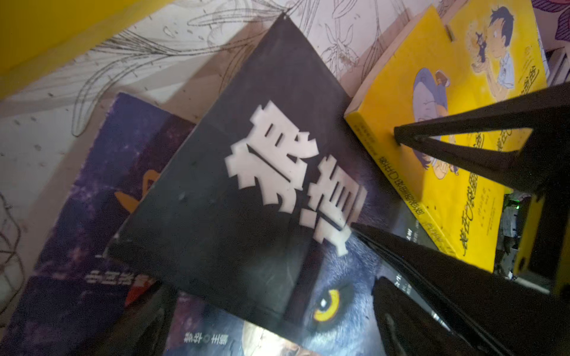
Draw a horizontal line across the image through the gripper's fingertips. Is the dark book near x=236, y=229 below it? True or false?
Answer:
false
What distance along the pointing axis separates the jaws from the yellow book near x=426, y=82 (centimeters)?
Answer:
12 cm
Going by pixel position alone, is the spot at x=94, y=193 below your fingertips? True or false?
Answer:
false
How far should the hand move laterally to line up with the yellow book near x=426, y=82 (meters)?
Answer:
right: 0.13 m
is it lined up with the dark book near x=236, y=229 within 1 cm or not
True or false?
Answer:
false
